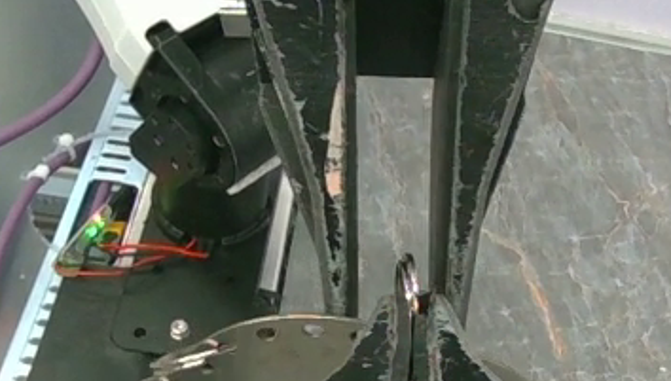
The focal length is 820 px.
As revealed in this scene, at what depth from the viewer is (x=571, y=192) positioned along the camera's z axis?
543 millimetres

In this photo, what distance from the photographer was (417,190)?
529 mm

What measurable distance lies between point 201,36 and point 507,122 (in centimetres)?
25.2

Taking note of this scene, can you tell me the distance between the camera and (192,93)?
1.213 feet

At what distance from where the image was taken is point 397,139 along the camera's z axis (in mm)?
555

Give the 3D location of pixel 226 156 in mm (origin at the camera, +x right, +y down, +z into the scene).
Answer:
(-48, -15, 379)

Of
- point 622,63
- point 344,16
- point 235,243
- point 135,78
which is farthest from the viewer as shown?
point 622,63

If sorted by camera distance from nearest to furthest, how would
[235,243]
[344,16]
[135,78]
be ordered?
[344,16] → [135,78] → [235,243]

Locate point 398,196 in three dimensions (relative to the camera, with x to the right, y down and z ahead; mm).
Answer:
(42, 4, 525)

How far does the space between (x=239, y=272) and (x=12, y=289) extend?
11.9 centimetres

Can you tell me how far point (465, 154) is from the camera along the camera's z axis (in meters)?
0.155

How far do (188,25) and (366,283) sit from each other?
18.4 cm

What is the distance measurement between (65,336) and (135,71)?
0.147m

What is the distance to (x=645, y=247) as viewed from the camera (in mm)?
521

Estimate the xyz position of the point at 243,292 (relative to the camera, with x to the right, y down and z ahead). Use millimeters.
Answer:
(-50, 57, 462)

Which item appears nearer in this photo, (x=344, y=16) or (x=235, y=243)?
(x=344, y=16)

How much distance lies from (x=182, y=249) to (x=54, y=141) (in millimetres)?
117

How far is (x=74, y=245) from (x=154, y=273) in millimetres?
45

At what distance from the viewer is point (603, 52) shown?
636mm

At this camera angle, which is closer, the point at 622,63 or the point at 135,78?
the point at 135,78

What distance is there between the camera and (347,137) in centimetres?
15.8

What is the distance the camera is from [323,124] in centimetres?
15.5
